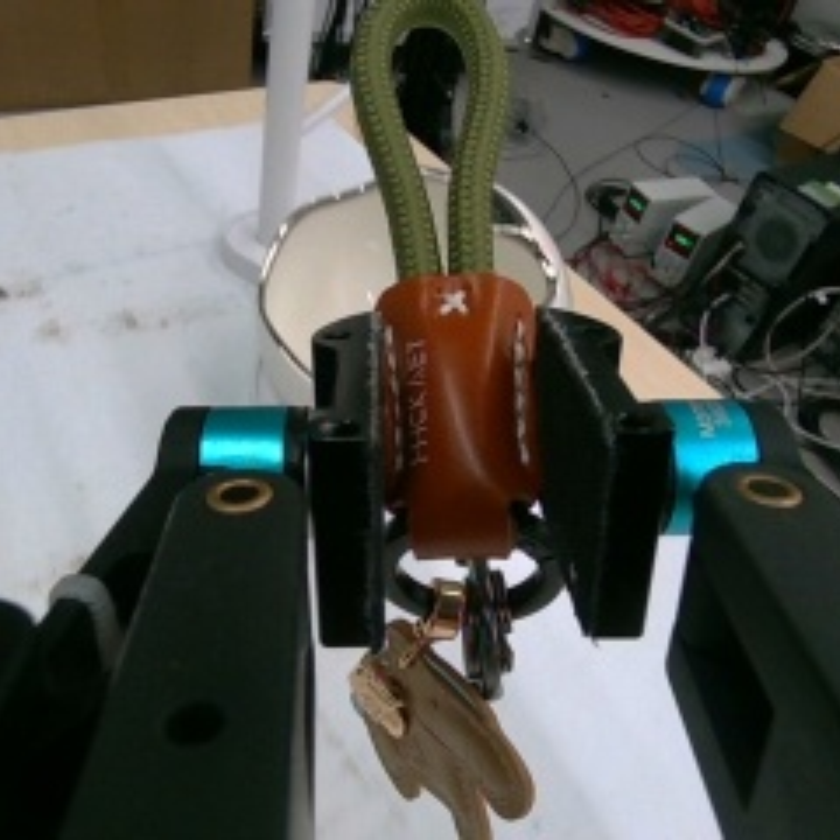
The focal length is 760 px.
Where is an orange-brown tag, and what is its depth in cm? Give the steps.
Location: (456, 320)
Opposite edges: (455, 278), (466, 555)
Size in the image = √((466 − 455)² + (555 − 278)²) = 277 px
Physical size ≈ 4.0 cm
Distance = focal length × physical size / size in the image = 760 × 4.0 / 277 = 11.0 cm
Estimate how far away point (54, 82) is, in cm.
180.3
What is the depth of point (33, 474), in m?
0.324
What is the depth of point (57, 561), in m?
0.297
